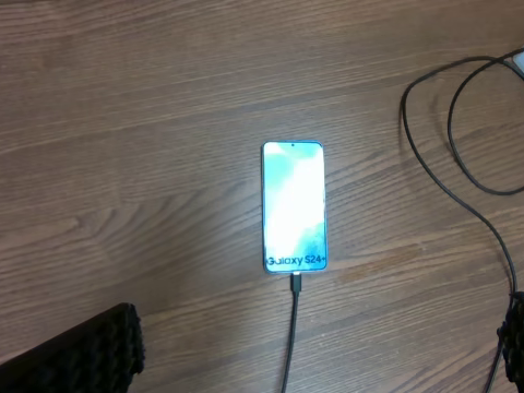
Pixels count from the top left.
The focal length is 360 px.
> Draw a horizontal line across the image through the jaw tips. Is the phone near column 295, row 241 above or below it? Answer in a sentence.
In the image, the phone near column 295, row 241 is above the jaw tips.
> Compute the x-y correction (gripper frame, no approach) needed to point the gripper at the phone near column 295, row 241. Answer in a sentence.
The alignment correction needed for the phone near column 295, row 241 in the end effector's frame is 2.0 centimeters left and 16.2 centimeters down.
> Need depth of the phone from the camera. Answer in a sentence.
The distance from the camera to the phone is 42.4 centimeters.
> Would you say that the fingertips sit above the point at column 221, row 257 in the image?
No.
